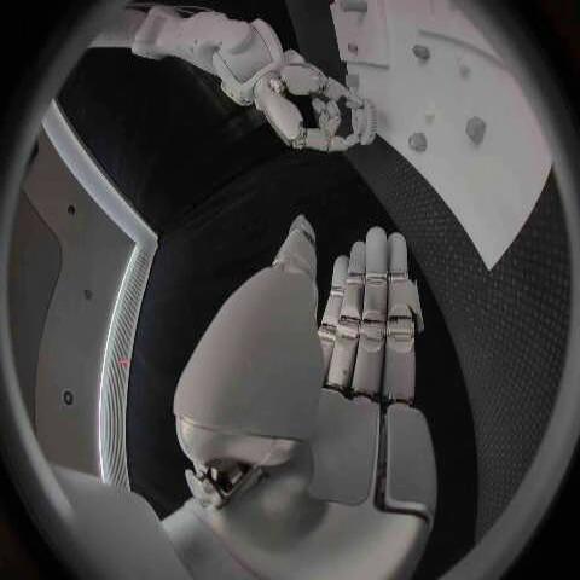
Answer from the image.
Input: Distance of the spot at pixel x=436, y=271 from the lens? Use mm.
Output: 214 mm
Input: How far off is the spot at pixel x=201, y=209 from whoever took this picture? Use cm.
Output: 131.1 cm
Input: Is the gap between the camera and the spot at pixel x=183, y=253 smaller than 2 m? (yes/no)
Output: yes
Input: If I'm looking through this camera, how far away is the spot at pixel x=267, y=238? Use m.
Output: 0.847 m
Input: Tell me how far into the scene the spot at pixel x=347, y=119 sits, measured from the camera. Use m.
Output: 0.332 m
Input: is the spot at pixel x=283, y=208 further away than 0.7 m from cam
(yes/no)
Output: yes
